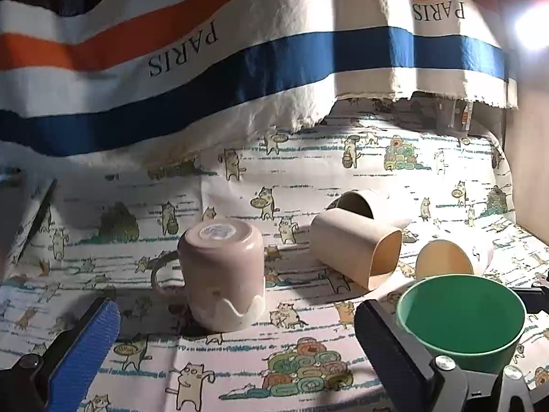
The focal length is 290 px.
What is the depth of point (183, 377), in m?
0.22
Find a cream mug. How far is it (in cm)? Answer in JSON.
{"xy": [221, 255], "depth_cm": 24.2}
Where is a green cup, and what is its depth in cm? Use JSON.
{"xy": [466, 318], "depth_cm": 15.1}
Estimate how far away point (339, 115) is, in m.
0.52
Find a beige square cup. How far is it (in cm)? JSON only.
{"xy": [359, 246], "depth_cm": 29.2}
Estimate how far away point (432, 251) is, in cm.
25.5
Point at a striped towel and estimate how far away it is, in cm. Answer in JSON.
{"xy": [84, 34], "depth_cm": 34.6}
